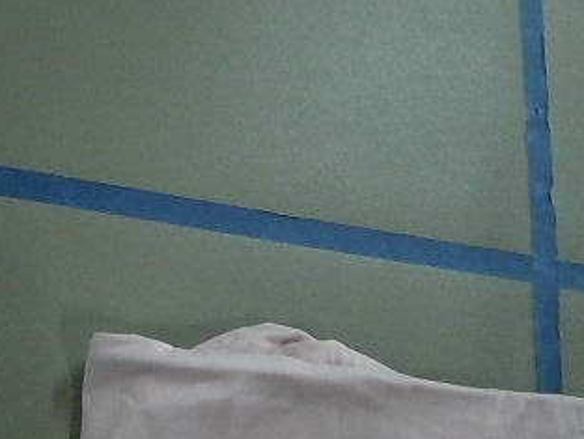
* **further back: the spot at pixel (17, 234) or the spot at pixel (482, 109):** The spot at pixel (482, 109).
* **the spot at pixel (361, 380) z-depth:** 26.1 centimeters.
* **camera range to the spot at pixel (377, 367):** 26.6 centimeters.
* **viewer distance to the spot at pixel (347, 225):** 28.3 centimeters.
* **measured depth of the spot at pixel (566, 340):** 29.3 centimeters.
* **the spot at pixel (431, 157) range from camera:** 30.2 centimeters.
